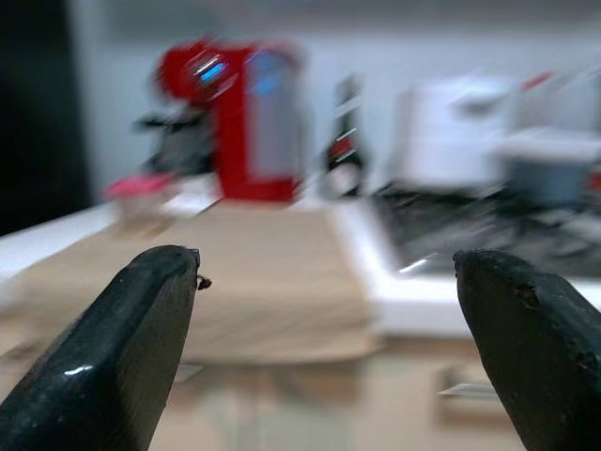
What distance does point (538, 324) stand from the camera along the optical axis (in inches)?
2.63

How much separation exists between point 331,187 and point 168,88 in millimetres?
337

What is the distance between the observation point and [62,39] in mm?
796

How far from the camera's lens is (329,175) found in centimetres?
73.6

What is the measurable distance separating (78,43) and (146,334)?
3.200 ft

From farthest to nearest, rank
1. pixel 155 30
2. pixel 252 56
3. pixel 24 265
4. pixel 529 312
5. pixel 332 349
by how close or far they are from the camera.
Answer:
pixel 155 30, pixel 252 56, pixel 24 265, pixel 332 349, pixel 529 312

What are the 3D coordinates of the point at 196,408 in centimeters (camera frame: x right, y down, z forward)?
(-9.9, 17.9, 36.6)

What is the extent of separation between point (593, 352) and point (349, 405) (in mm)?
325

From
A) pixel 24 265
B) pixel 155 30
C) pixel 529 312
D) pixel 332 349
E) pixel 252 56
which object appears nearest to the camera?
pixel 529 312

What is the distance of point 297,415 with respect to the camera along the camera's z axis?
1.169 feet

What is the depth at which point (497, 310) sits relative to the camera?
0.266 feet

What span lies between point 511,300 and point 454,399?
11.95 inches

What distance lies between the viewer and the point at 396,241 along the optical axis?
40.8cm

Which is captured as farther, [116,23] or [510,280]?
[116,23]

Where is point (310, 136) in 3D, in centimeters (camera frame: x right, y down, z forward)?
(2.3, -18.4, 81.7)

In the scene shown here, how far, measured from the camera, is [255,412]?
0.36m

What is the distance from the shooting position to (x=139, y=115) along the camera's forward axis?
0.85m

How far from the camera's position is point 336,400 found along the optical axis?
347 mm

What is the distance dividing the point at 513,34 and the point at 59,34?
0.94 metres

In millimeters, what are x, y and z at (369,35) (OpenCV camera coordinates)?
(144, -385, 778)

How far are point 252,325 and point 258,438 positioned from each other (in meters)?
0.13

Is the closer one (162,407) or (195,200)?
(162,407)
